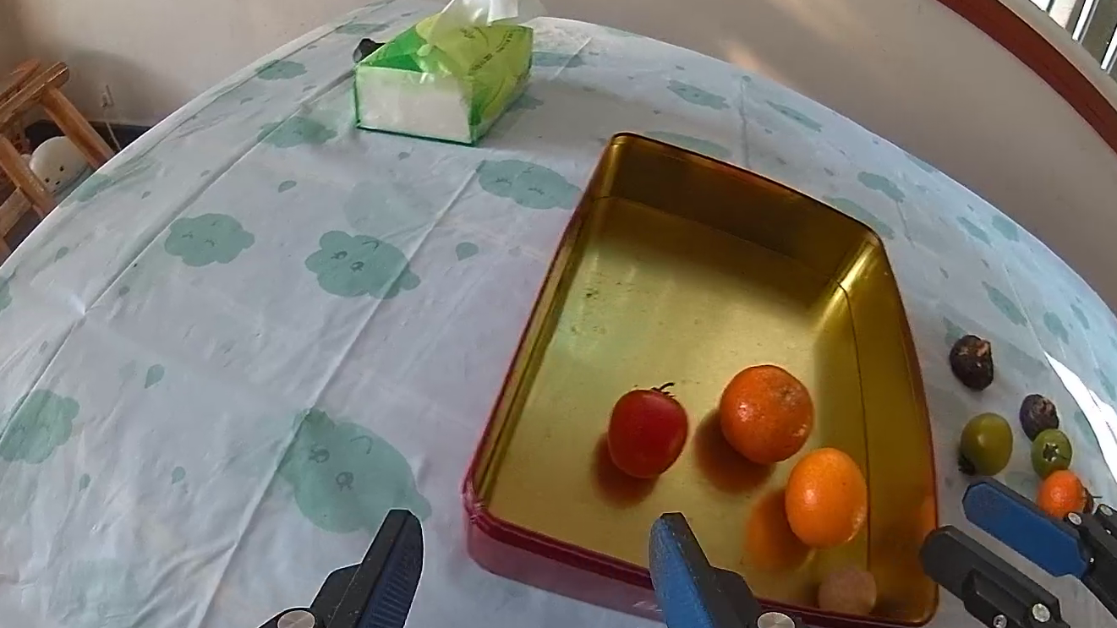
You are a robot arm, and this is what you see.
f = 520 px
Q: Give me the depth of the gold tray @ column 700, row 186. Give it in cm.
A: Somewhere near 28.0 centimetres.
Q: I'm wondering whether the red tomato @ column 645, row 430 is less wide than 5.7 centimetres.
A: Yep.
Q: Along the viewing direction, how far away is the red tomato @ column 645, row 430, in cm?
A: The red tomato @ column 645, row 430 sits about 19.0 centimetres away.
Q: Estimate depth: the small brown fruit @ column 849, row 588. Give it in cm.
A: 16.6 centimetres, roughly.
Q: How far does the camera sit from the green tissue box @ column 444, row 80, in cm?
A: Maybe 29.4 centimetres.
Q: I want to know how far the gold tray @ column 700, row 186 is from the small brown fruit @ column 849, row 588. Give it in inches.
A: Around 9.0 inches.
